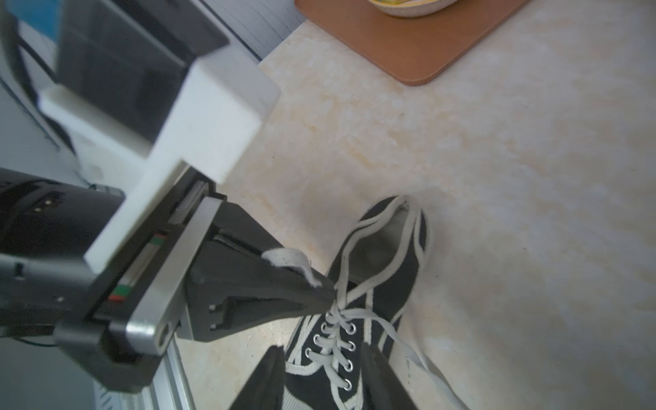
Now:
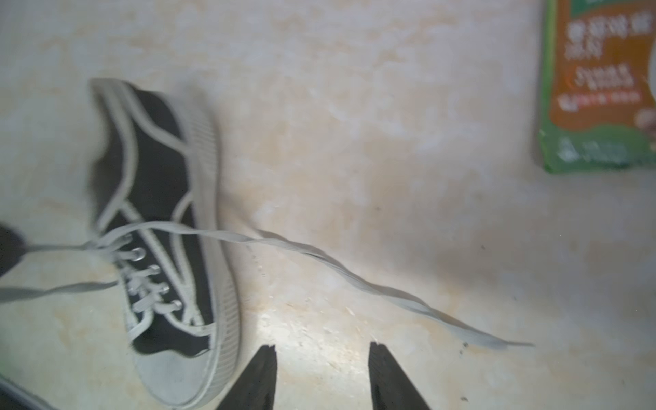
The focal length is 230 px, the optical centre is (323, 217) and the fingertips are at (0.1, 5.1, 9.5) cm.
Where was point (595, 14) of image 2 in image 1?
out of view
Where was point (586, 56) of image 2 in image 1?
out of view
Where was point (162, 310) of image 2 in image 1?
[333, 377]
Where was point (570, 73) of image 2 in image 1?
out of view
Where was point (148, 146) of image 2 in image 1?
[410, 256]
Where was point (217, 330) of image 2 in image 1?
out of view
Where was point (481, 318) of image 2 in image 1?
out of view
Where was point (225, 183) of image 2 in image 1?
[414, 291]
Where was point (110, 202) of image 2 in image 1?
[364, 283]
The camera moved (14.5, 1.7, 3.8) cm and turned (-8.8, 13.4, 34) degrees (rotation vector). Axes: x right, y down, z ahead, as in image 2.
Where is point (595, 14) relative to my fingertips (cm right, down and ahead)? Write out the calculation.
Match in image 1: out of view, so can't triangulate
Depth ~ 15.4 cm
Right of the camera ~ 18.1 cm
Down from the camera ~ -12.7 cm
From the fingertips = (right, down, depth) - fingertips = (18.1, -12.7, 15.4) - (0.1, 5.1, 9.5) = (18.0, -17.8, 5.9) cm
Between the fingers? no
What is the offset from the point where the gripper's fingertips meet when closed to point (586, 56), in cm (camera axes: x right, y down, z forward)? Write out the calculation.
Match in image 1: out of view, so can't triangulate
Depth ~ 15.4 cm
Right of the camera ~ 17.6 cm
Down from the camera ~ -10.1 cm
From the fingertips = (right, down, depth) - fingertips = (17.6, -10.1, 15.4) - (0.1, 5.1, 9.5) = (17.5, -15.2, 5.9) cm
Between the fingers? no
